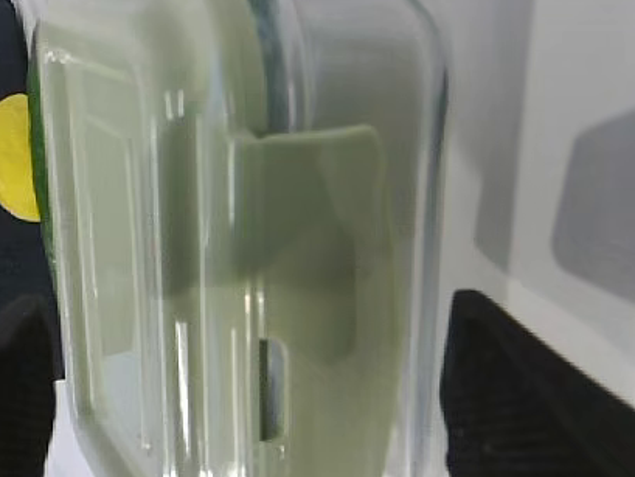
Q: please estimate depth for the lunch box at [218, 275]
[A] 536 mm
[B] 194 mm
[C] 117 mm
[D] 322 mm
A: C
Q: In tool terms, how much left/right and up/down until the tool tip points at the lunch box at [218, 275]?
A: Left: 4 mm, then up: 12 mm.
